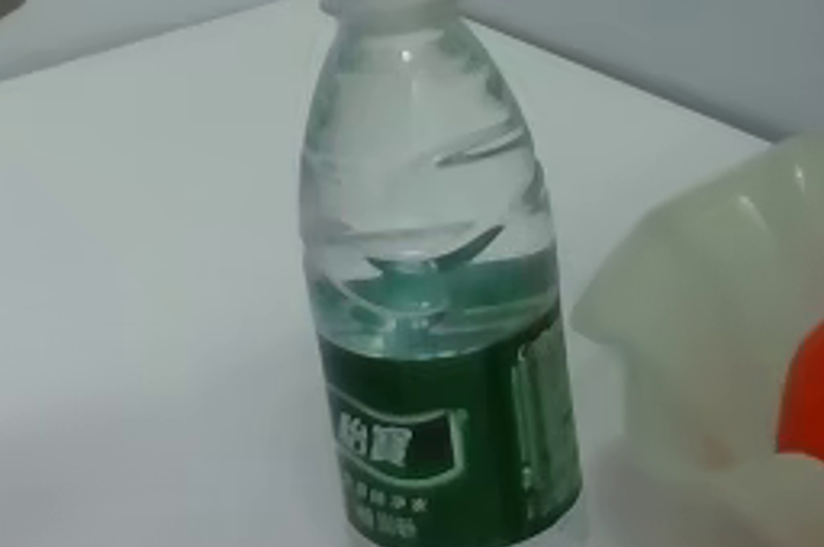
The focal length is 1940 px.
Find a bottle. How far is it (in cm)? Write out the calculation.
Pixel: (439, 326)
Opposite edges: (308, 286), (558, 259)
Apparent size = √((558 - 308)² + (286 - 259)²) = 251 px
Physical size ≈ 5.9 cm
Depth = focal length × physical size / apparent size = 1940 × 5.9 / 251 = 45.6 cm
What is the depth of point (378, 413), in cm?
45.2
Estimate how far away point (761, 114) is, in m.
0.748
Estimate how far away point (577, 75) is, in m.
0.832
